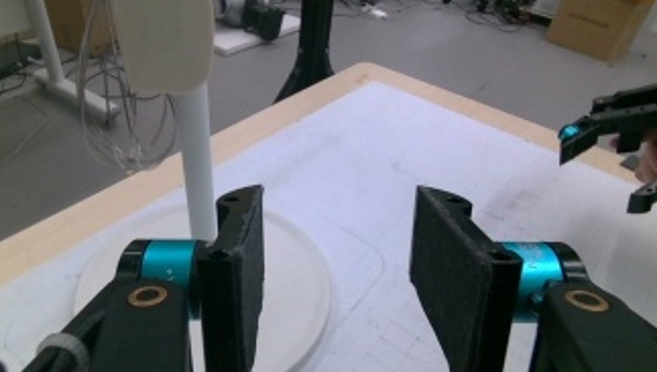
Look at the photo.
**Question:** what depth is the point at (96, 220) at
[cm] A rough figure will do.
**Answer:** about 42cm

**Question:** How far is the point at (57, 131) from where the picture was taken? [cm] A rough figure will do.
**Answer:** about 160cm

**Question:** Looking at this photo, what's the depth of the point at (322, 232)? [cm] A rough figure will do.
**Answer:** about 44cm

**Question:** In this picture, how far from the camera is the point at (312, 47)? [cm] A rough figure will do.
**Answer:** about 153cm

**Question:** How far away does the point at (31, 253) sit from the point where this was shot? [cm] A rough figure will do.
**Answer:** about 37cm

**Question:** Tell me if the point at (521, 332) is beyond 20cm from the camera. (Y/N)
**Answer:** Y

**Question:** the camera and the point at (472, 314) more than 3cm apart? (Y/N)
**Answer:** Y

